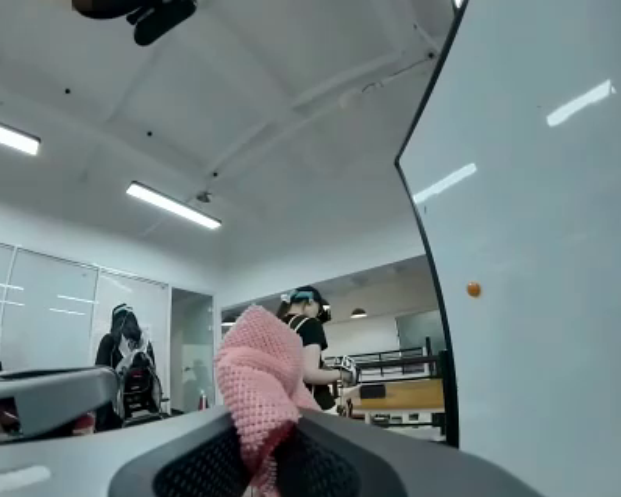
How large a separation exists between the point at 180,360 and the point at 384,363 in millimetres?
3595

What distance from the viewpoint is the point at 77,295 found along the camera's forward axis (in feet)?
6.388

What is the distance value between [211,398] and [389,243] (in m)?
3.547

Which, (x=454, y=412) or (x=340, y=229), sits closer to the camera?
(x=454, y=412)

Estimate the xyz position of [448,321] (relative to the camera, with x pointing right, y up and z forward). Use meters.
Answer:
(0.335, -0.163, 0.524)

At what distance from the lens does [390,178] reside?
3126 mm

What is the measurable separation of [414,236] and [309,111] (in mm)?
1827

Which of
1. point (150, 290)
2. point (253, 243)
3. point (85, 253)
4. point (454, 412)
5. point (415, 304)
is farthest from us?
point (415, 304)

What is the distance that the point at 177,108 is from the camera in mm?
2163

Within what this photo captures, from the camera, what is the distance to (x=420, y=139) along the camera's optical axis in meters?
0.583

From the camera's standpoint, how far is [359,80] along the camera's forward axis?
2.286m

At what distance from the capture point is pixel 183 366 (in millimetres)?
3577

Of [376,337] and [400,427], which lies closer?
[400,427]

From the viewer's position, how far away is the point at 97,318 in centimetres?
206.7

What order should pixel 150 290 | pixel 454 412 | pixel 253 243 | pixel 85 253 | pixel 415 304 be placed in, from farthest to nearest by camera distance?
pixel 415 304
pixel 253 243
pixel 150 290
pixel 85 253
pixel 454 412

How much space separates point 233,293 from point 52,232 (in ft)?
9.488

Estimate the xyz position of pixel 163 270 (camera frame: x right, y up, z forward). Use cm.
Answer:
(-226.4, -28.2, 320.1)

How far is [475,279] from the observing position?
17.29 inches

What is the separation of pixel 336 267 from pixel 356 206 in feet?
2.858

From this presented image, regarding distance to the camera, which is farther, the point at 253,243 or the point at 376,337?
the point at 376,337

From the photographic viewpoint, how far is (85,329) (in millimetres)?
1876

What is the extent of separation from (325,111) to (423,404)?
2183 mm

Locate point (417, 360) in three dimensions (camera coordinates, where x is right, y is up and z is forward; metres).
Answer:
(1.174, -1.144, 2.287)
